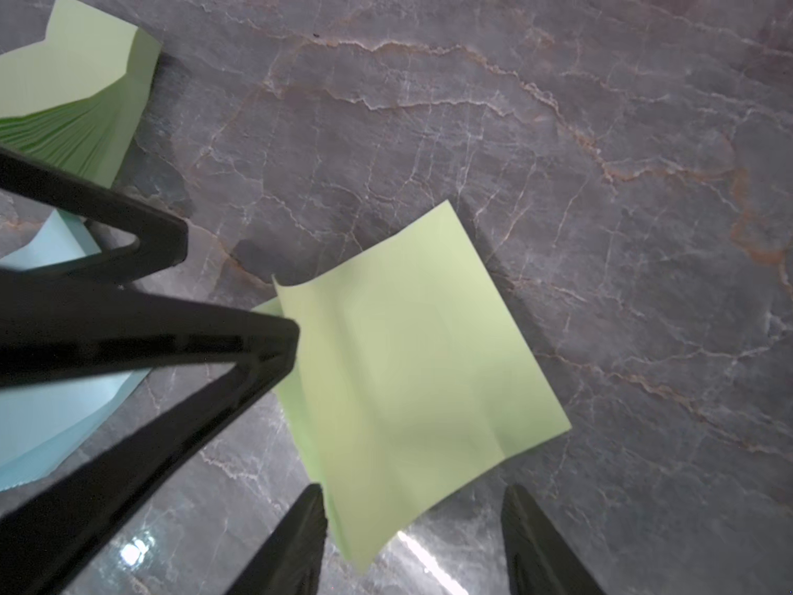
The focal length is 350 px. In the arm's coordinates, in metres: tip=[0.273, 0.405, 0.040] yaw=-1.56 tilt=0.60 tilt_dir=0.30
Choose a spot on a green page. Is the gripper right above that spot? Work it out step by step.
Green page: pixel (417, 395)
Spot straight below the gripper: (428, 469)
Gap right in the picture ~ -0.004 m
Gap up in the picture ~ 0.024 m
Picture right, in the arm's axes = (cos(yaw), sin(yaw)) = (cos(-1.56), sin(-1.56)) = (0.011, -1.000)
Picture up, in the arm's axes = (-sin(yaw), cos(yaw)) = (1.000, 0.011)
Move = gap right * picture right + gap up * picture up = -0.004 * (0.011, -1.000) + 0.024 * (1.000, 0.011) = (0.024, 0.004) m
Target = tip + move = (0.273, 0.405) + (0.024, 0.004) = (0.297, 0.409) m
Distance to move = sqrt(0.024**2 + 0.004**2) = 0.024 m
Lined up (within 0.02 m)? 0.024 >= 0.02, so no
